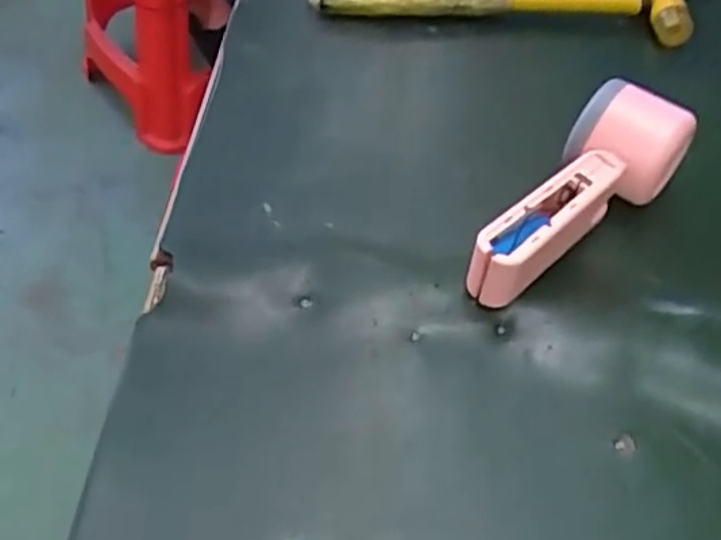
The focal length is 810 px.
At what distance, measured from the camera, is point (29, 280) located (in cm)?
125.2

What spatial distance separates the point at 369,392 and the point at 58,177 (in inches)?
42.66

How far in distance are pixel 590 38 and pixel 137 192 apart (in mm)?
909

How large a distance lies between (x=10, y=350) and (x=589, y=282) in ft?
3.316

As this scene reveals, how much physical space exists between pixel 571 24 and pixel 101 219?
0.921 metres

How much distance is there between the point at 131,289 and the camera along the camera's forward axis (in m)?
1.217

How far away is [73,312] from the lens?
1.220 metres

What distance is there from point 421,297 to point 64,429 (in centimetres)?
86.2

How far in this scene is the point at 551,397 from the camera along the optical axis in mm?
403

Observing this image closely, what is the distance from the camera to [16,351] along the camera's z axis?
1.205m

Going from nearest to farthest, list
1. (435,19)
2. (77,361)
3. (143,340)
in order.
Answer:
(143,340) < (435,19) < (77,361)

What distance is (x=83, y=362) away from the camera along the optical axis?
118.1 cm

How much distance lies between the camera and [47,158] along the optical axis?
1.347 meters

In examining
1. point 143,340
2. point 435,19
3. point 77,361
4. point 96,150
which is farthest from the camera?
point 96,150

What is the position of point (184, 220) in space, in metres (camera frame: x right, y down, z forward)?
(-0.097, -0.027, 0.440)

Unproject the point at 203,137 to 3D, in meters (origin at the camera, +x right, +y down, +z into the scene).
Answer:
(-0.095, -0.080, 0.480)

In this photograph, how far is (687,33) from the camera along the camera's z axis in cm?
56.5

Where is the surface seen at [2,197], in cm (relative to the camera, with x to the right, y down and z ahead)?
(-59.6, -12.0, 131.5)

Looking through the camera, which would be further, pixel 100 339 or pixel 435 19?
pixel 100 339

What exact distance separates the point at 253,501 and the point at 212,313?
0.320ft

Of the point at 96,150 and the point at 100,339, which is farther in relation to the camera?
the point at 96,150

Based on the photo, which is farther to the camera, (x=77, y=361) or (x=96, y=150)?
(x=96, y=150)

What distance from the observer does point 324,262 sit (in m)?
0.446
